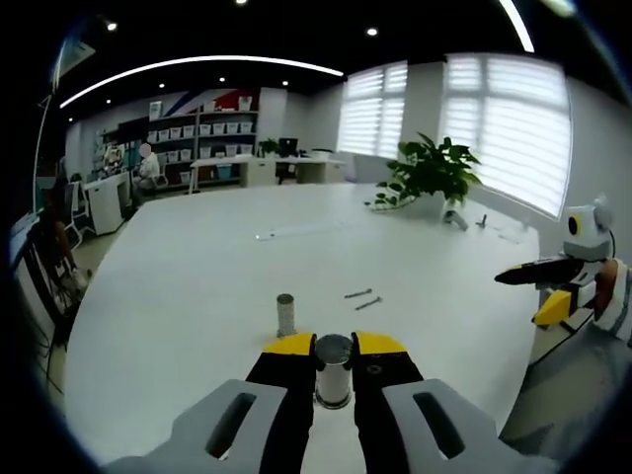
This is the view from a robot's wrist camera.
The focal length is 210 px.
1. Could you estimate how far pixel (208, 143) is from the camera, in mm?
3928 mm
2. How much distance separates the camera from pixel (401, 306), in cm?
31.7 cm
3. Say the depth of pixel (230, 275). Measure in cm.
34.3 cm
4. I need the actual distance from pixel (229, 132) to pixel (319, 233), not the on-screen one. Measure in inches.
194.1 in
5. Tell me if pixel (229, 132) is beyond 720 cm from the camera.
no
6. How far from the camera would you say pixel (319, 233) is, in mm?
547 mm
